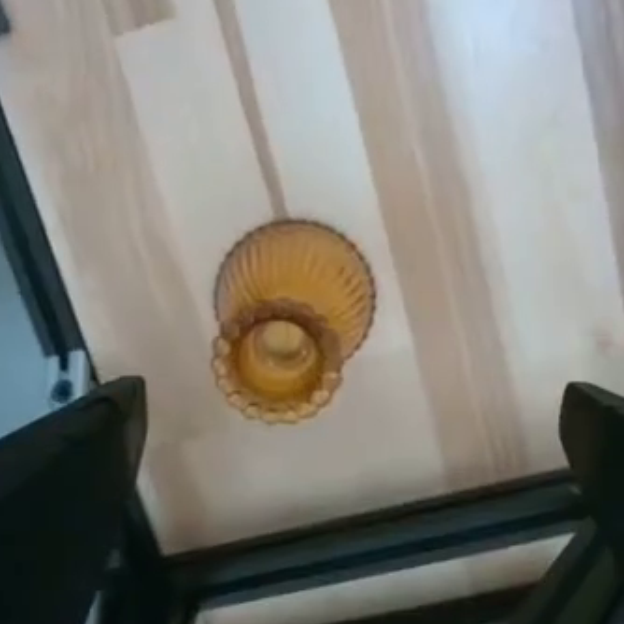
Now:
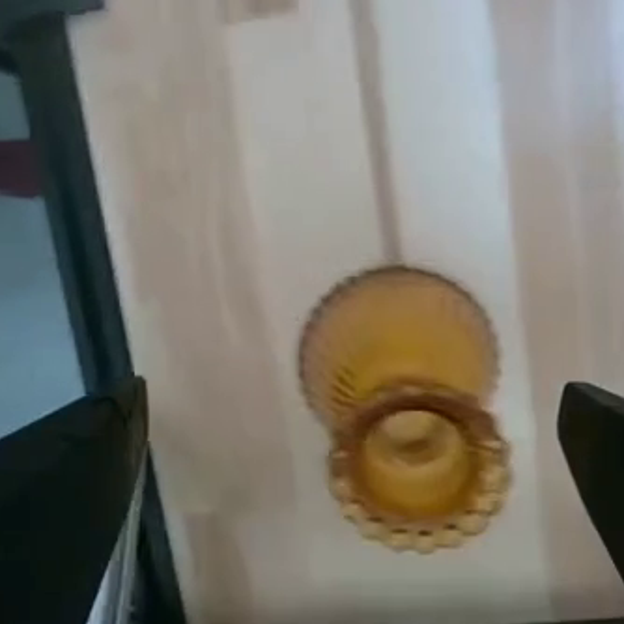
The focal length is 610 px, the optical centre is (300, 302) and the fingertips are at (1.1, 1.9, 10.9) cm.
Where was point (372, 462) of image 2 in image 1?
[250, 368]
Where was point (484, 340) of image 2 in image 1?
[360, 270]
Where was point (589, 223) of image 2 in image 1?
[433, 165]
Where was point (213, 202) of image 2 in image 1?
[128, 187]
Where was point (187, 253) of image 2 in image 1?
[113, 234]
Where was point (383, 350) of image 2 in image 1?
[276, 285]
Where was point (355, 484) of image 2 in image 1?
[237, 385]
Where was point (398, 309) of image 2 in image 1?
[286, 252]
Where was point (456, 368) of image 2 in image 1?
[331, 295]
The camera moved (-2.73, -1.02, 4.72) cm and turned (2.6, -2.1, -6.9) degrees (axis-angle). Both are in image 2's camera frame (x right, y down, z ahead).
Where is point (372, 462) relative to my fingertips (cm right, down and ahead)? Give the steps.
In image 1: (250, 368)
Lens distortion: small
Without the rotation = (250, 368) rotated by (-2.6, 2.1, 6.9) degrees = (263, 391)
Disparity in x = 263 - 372 = -109 px
Pixels from centre = 263 - 300 = -37 px
Depth = (focal length · move right - pixels from centre · move ahead) / disparity = (610 · (-2.73) - (-37) · 4.72) / (-109) = (-1665.3 - (-174.64)) / (-109) = -1490.66 / (-109) = 13.7 cm
Right of the camera = (x - centre x) · depth / focal length = (372 - 300) · 13.7 / 610 = 1.6 cm
Down from the camera = (y - centre y) · depth / focal length = (462 - 302) · 13.7 / 610 = 3.6 cm
From the fingertips = (right, down, depth) - fingertips = (1.6, 3.6, 13.7) - (1.1, 1.9, 10.9) = (0.5, 1.7, 2.8) cm
Between the fingers? no
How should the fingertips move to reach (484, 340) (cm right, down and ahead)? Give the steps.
In image 1: (360, 270)
Lens distortion: small
Without the rotation = (360, 270) rotated by (-2.6, 2.1, 6.9) degrees = (384, 306)
Disparity in x = 384 - 484 = -100 px
Pixels from centre = 384 - 300 = 84 px
Depth = (focal length · move right - pixels from centre · move ahead) / disparity = (610 · (-2.73) - 84 · 4.72) / (-100) = (-1665.3 - 396.48) / (-100) = -2061.78 / (-100) = 20.6 cm
Right of the camera = (x - centre x) · depth / focal length = (484 - 300) · 20.6 / 610 = 6.2 cm
Down from the camera = (y - centre y) · depth / focal length = (340 - 302) · 20.6 / 610 = 1.3 cm
From the fingertips = (right, down, depth) - fingertips = (6.2, 1.3, 20.6) - (1.1, 1.9, 10.9) = (5.1, -0.6, 9.7) cm
Between the fingers? no
